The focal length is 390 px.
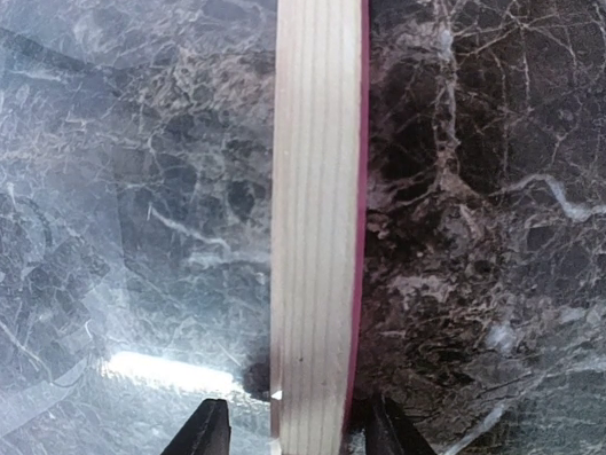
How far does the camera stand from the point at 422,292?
0.090 meters

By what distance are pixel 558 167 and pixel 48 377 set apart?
0.611ft

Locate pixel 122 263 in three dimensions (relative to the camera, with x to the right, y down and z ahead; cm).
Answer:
(-5.4, 1.1, 11.0)

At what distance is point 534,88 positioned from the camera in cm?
7.7

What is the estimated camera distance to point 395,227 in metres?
0.090

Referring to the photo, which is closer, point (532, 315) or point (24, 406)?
point (532, 315)

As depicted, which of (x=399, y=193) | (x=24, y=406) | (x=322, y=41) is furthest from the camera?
(x=24, y=406)

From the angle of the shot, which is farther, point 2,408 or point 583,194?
point 2,408

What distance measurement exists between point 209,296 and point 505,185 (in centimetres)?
8.1

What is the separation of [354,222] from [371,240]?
0.067 ft

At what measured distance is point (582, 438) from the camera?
0.276 feet

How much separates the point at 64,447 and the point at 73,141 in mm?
133

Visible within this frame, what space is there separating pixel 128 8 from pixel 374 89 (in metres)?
0.078

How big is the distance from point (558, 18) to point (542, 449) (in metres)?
0.117

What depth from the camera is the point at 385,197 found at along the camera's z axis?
89 millimetres

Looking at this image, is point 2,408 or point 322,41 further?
point 2,408

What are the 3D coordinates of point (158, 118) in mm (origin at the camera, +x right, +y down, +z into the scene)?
(-40, -30, 100)

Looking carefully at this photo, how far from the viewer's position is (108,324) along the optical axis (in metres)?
0.115

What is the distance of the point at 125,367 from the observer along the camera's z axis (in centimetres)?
11.6

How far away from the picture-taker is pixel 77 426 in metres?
0.129

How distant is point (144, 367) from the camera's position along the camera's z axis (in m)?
0.113

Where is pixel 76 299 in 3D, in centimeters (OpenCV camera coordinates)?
(-7.7, 2.5, 11.7)

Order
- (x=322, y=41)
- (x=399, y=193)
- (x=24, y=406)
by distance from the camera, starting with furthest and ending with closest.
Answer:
(x=24, y=406) > (x=399, y=193) > (x=322, y=41)
